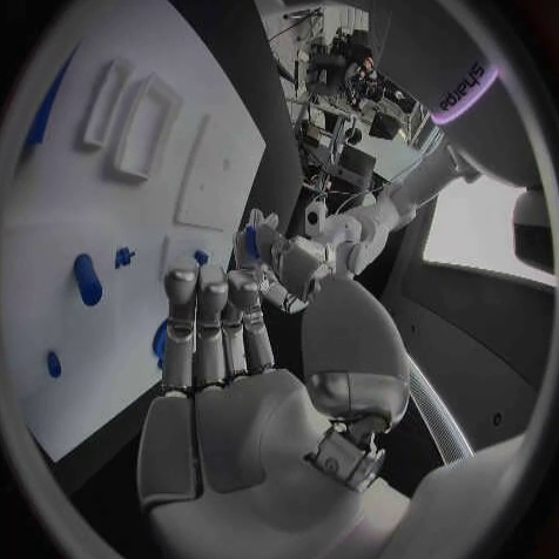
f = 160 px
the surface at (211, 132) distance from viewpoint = 148 millimetres
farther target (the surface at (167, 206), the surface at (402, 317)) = the surface at (402, 317)
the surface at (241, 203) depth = 289 millimetres
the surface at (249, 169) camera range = 264 millimetres
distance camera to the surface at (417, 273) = 2203 millimetres
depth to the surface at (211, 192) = 197 millimetres
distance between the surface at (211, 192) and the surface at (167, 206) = 70 millimetres
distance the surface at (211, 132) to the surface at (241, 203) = 143 millimetres
